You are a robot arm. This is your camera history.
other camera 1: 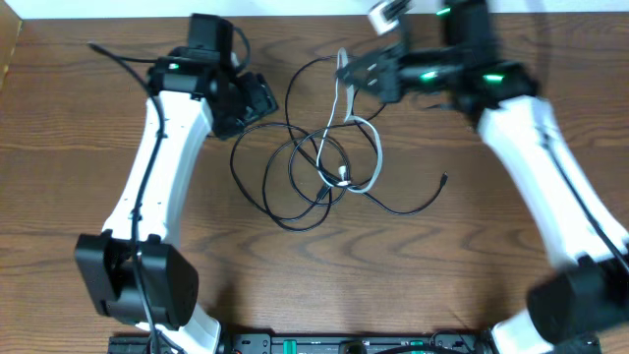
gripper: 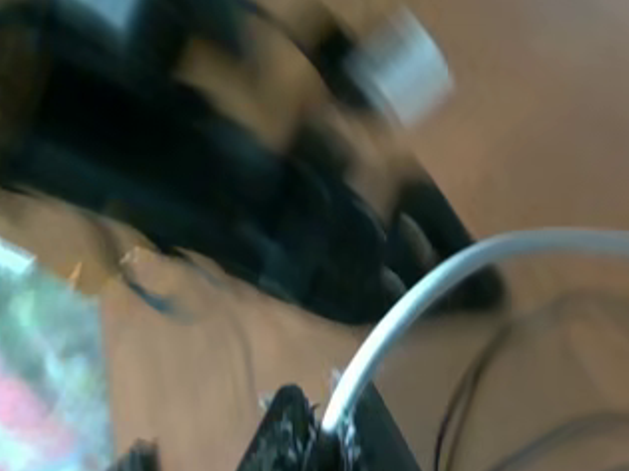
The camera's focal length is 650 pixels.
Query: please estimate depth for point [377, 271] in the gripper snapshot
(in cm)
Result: 23.7 centimeters.
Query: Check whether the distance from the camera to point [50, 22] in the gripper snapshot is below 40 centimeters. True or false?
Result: True.
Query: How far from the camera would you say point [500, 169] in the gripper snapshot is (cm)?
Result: 58.2 centimeters.
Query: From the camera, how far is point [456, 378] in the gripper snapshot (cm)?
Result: 50.3 centimeters.
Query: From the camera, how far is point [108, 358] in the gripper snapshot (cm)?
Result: 87.5 centimeters.
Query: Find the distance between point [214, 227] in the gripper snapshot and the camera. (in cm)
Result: 24.6 centimeters.
